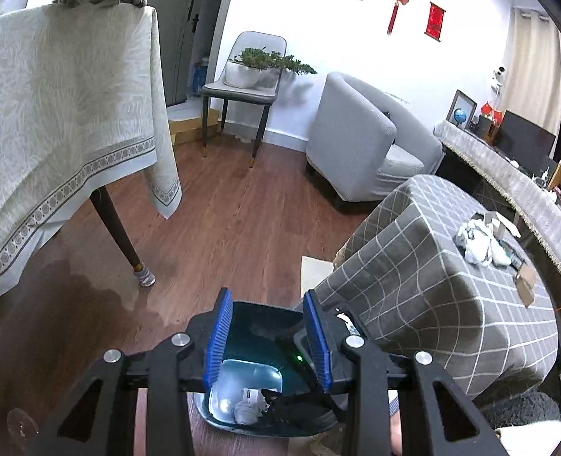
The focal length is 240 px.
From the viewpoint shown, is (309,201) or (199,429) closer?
(199,429)

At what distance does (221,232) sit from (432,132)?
175.7 cm

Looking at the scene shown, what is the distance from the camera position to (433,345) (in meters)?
0.241

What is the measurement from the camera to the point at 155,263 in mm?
720

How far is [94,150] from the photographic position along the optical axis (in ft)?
0.810

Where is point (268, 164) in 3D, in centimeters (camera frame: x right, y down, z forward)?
(-7.2, -39.1, 144.4)

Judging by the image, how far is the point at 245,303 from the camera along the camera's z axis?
0.389 m

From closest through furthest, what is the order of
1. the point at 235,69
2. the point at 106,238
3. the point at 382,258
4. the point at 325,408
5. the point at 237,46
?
the point at 325,408
the point at 382,258
the point at 106,238
the point at 235,69
the point at 237,46

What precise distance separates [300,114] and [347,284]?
4.987 ft

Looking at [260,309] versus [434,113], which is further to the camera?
[434,113]

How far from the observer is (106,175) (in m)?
0.287

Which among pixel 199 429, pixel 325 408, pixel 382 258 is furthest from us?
pixel 199 429

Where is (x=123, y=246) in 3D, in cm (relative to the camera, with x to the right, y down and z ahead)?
(-40.1, 4.5, 51.3)

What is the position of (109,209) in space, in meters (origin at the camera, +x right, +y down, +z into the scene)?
(-0.378, -0.045, 0.430)

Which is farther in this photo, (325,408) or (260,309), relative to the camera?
(260,309)

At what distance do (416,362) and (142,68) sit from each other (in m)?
0.433

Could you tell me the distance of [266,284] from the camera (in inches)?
30.69

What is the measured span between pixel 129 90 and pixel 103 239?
687 mm

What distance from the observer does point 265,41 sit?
47.50 inches

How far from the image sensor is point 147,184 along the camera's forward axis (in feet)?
1.465

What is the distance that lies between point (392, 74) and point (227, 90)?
115.8 centimetres

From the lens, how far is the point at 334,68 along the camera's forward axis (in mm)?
1341

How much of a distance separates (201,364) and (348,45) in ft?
5.894
